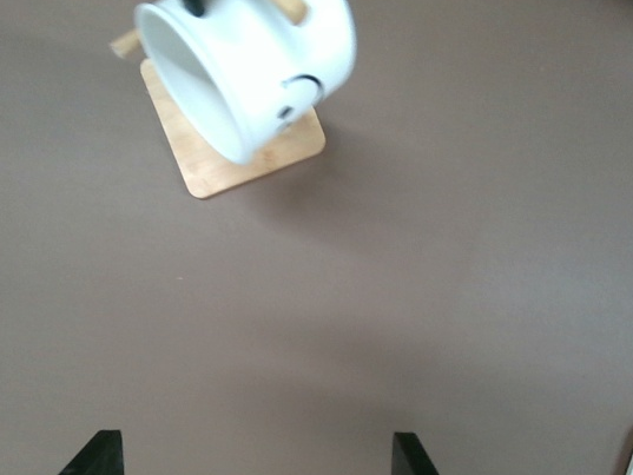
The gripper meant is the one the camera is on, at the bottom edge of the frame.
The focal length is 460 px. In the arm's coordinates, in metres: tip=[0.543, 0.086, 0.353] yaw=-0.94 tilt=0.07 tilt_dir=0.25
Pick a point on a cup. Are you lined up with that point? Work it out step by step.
Cup: at (242, 70)
Going straight down, the gripper lands at: (270, 330)
Offset right in the image ≈ -0.006 m
Offset up in the image ≈ 0.163 m
Image right, in the arm's axes = (cos(yaw), sin(yaw)) = (cos(-0.94), sin(-0.94)) = (0.590, -0.808)
Image up, in the arm's axes = (-sin(yaw), cos(yaw)) = (0.808, 0.590)
Move = offset right · image right + offset up · image up = -0.006 · (0.590, -0.808) + 0.163 · (0.808, 0.590) = (0.128, 0.101) m
Target = tip + move = (0.543, 0.086) + (0.128, 0.101) = (0.671, 0.187) m
Length of the move = √(0.128² + 0.101²) = 0.163 m
Lined up (within 0.02 m)? 0.163 ≥ 0.02, so no
